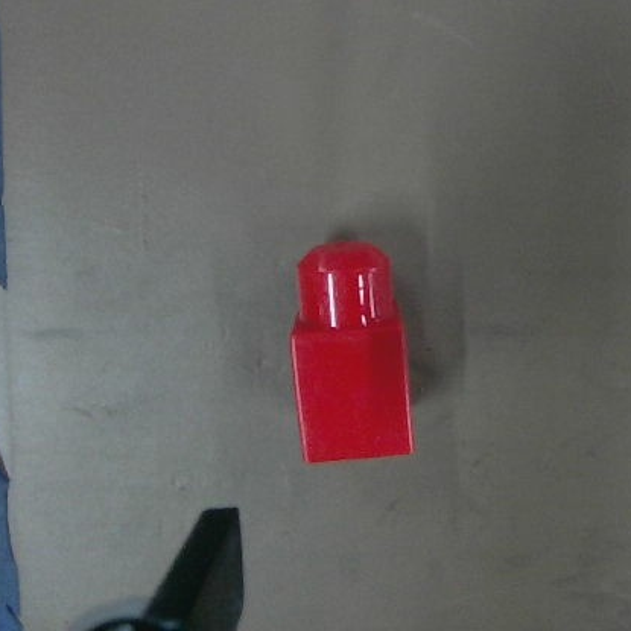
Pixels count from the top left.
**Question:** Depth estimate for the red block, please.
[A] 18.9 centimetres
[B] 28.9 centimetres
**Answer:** [A] 18.9 centimetres

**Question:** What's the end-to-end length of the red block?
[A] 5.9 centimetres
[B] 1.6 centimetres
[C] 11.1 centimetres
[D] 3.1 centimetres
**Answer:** [A] 5.9 centimetres

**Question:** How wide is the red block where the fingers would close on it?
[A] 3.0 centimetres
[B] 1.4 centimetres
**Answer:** [A] 3.0 centimetres

